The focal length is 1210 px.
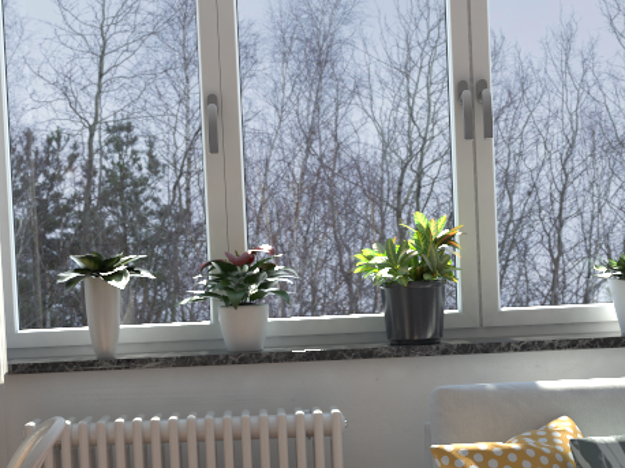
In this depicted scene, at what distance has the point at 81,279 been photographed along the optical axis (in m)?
3.39

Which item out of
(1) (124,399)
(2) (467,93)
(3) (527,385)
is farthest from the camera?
(2) (467,93)

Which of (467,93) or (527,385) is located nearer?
(527,385)

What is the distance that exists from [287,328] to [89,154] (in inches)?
32.0

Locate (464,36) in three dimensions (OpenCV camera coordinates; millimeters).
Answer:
(452, -591, 3755)

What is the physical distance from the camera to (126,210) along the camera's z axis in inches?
147

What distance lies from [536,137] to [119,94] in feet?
4.21

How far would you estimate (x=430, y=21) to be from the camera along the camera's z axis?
3.79m

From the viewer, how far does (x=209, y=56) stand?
372 centimetres

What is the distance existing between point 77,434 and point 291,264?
0.88 m

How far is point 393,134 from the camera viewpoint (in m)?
3.78

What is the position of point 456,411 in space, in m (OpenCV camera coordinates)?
(0.37, 0.46, 3.16)

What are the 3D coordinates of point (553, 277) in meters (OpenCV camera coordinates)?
(0.73, 0.14, 3.78)

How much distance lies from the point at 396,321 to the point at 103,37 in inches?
49.4

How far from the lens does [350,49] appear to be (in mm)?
3775

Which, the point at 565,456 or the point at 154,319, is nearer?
the point at 565,456

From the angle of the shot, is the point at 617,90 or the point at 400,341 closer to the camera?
the point at 400,341

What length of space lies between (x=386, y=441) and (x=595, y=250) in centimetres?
90

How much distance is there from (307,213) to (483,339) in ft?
2.14

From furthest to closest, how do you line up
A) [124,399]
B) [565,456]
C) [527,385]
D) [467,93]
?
[467,93]
[124,399]
[527,385]
[565,456]

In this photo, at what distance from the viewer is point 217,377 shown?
11.4 ft

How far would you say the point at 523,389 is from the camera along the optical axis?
10.5 ft

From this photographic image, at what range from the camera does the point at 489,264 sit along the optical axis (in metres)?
3.74
